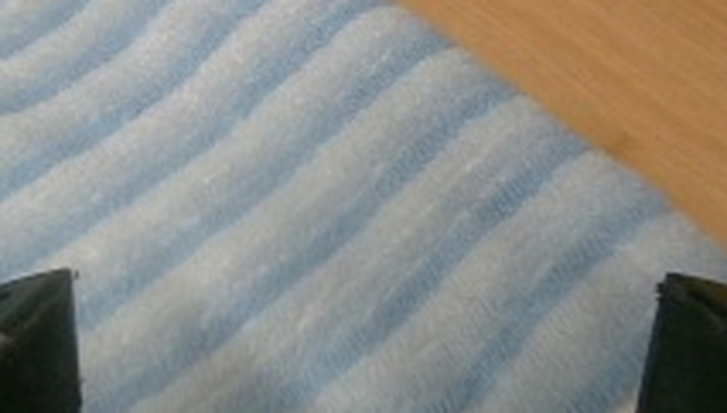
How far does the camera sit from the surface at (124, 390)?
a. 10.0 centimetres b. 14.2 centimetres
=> b. 14.2 centimetres
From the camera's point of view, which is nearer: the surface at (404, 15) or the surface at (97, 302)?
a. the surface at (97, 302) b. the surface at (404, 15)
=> a. the surface at (97, 302)
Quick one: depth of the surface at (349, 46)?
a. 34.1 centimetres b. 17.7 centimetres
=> b. 17.7 centimetres
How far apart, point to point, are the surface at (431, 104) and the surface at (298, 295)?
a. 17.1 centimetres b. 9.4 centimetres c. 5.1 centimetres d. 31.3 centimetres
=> c. 5.1 centimetres
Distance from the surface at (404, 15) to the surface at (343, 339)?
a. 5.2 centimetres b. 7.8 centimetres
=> b. 7.8 centimetres
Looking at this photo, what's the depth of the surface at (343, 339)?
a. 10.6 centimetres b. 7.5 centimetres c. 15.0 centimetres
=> c. 15.0 centimetres
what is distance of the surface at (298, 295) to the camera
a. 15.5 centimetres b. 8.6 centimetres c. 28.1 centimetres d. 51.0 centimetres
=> a. 15.5 centimetres
